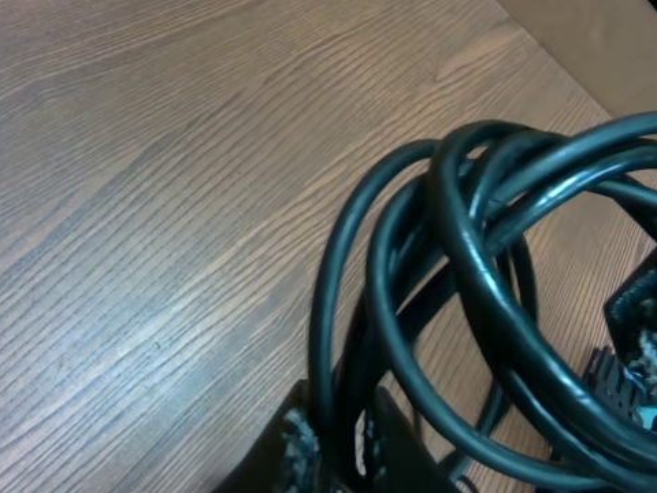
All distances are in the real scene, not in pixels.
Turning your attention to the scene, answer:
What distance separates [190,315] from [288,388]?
100 mm

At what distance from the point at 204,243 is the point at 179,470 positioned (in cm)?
17.9

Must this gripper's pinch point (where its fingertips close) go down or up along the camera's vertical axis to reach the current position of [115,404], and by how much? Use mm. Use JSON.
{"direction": "down", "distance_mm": 81}

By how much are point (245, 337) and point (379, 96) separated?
0.332 m

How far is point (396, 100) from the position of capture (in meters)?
0.545

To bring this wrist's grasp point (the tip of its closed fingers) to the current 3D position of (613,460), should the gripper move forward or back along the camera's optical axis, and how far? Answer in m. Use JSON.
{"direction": "back", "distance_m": 0.027}

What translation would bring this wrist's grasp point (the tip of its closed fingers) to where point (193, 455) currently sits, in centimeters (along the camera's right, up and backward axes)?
(-10.3, -12.1, -23.7)

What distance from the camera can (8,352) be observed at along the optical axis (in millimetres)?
317

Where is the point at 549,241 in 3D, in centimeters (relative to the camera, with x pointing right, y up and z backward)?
(27.9, 0.6, -54.8)

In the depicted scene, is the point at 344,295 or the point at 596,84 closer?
the point at 344,295

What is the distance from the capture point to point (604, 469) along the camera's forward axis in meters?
0.068

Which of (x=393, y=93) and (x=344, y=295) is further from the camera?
(x=393, y=93)

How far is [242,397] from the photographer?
358 mm

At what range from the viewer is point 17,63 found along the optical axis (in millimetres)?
397

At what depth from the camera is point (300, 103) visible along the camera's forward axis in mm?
491

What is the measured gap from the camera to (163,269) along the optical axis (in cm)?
37.4

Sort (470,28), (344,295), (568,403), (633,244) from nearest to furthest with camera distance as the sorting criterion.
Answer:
1. (568,403)
2. (344,295)
3. (633,244)
4. (470,28)

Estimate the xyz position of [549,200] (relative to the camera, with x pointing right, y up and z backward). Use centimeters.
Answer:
(4.1, 0.8, -8.0)

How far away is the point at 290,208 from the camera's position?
437 millimetres

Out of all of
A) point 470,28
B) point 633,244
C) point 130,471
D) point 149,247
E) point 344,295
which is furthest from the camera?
point 470,28

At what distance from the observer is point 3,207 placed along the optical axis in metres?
0.350

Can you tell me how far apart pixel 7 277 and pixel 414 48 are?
52.6 centimetres

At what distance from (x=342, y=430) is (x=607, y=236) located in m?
0.640

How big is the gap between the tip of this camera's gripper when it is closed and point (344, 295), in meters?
0.326

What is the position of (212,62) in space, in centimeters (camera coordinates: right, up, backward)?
(-12.1, 19.3, -47.0)

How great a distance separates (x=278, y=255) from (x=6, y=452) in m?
0.238

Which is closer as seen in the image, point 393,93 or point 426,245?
point 426,245
